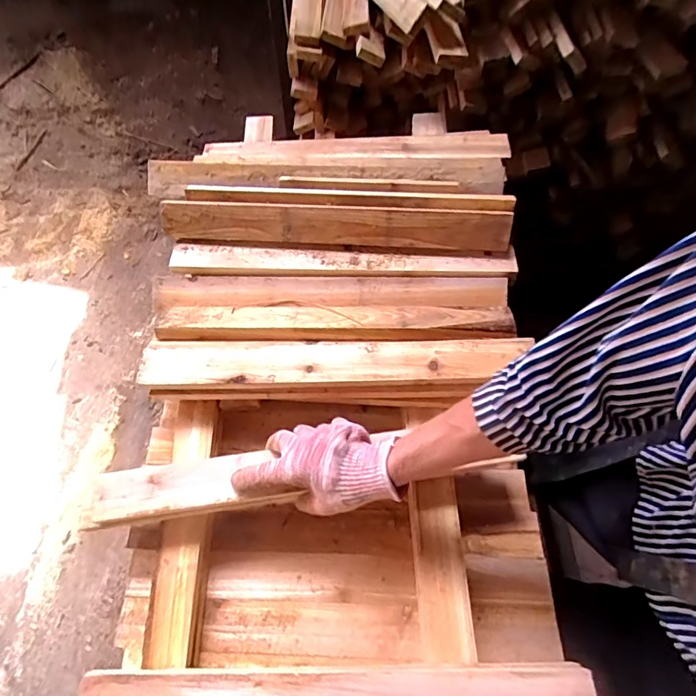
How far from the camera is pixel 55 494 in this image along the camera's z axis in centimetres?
120.1

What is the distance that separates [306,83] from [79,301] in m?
1.027

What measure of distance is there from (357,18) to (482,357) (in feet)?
2.675

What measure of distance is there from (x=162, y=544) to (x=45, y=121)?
7.301ft

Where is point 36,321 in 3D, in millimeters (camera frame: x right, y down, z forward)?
(-1010, -86, 1470)

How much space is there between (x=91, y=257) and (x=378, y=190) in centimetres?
131.0

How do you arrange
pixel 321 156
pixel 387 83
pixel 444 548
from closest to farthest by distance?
pixel 444 548
pixel 321 156
pixel 387 83

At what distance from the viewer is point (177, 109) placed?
206.8 centimetres

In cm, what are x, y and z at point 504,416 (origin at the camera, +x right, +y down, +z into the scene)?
(13.2, 5.7, 40.1)

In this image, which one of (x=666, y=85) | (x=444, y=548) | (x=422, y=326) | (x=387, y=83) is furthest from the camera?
(x=387, y=83)

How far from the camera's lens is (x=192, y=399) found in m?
0.608

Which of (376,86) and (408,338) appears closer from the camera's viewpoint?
(408,338)

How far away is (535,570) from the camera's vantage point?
55.8 centimetres

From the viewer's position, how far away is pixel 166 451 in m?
0.643

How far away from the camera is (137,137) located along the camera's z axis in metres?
1.937

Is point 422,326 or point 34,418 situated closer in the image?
point 422,326

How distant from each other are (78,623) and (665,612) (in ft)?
3.894

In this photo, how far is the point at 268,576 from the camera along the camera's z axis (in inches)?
22.44

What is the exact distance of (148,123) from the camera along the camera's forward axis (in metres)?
2.002

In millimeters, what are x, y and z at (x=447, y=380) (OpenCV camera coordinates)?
(120, 38, 569)

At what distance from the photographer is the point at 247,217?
26.63 inches

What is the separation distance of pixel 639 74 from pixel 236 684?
118.0 cm

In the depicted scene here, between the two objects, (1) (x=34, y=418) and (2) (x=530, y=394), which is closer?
(2) (x=530, y=394)
